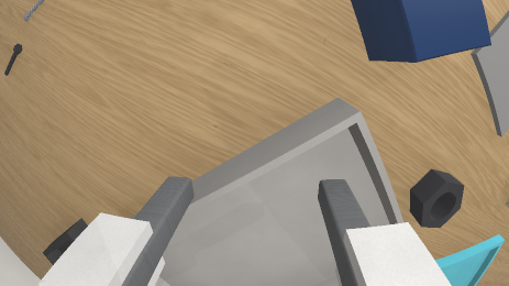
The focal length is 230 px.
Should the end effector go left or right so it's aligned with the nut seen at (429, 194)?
right

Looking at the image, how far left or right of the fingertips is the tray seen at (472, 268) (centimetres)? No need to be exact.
27 cm to the right

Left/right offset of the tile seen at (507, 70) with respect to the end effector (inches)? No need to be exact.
8 in to the right

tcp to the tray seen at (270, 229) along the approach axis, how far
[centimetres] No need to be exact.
3 cm

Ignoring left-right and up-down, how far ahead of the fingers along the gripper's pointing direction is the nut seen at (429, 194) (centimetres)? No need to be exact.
1 cm

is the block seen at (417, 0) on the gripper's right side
yes

